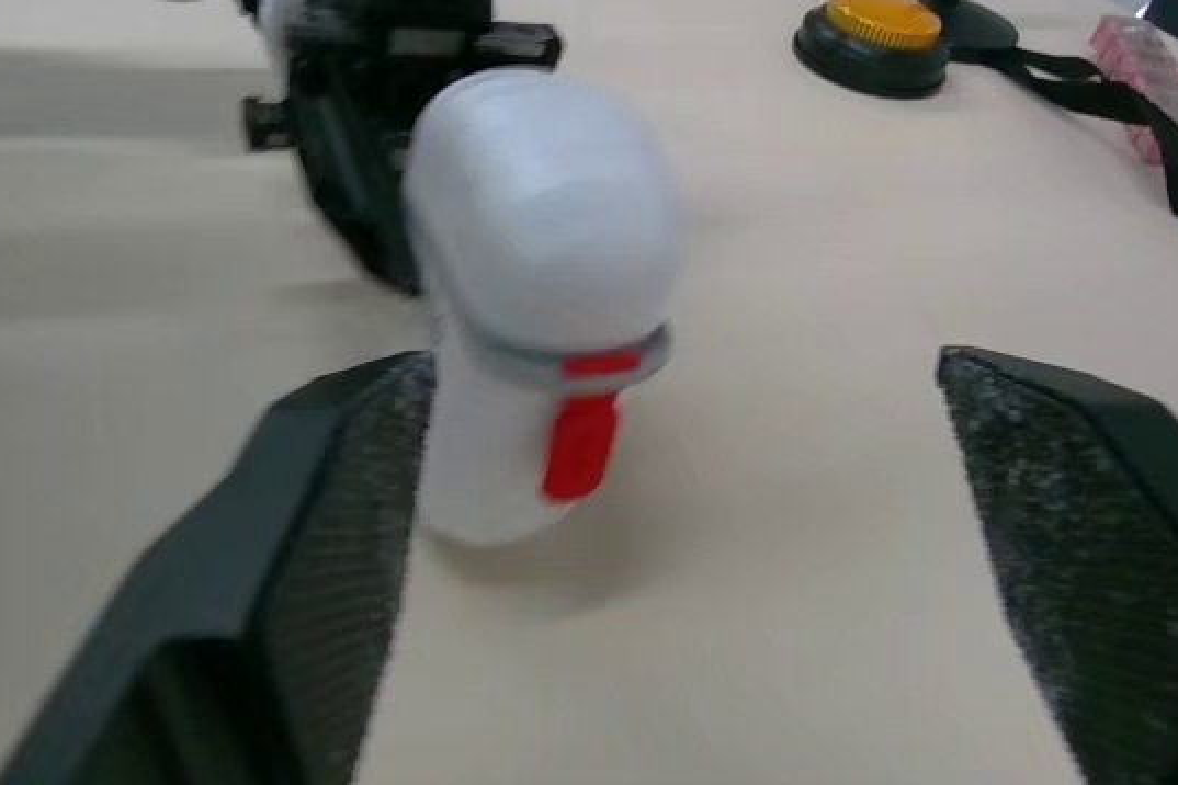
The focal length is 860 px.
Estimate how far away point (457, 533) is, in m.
0.18
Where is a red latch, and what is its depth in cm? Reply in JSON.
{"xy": [586, 448], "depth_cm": 16.3}
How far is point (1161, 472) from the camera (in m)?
0.07
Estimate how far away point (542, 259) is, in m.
0.14
